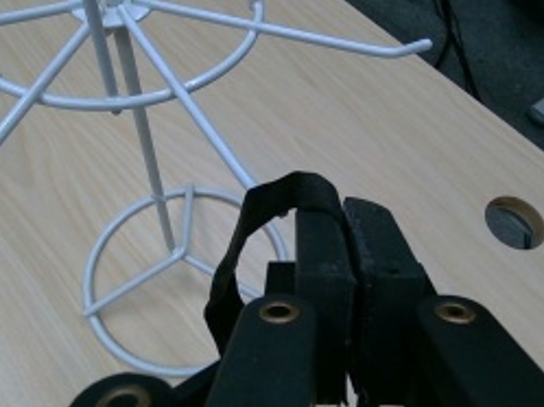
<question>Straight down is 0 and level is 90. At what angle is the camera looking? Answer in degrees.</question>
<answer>33</answer>
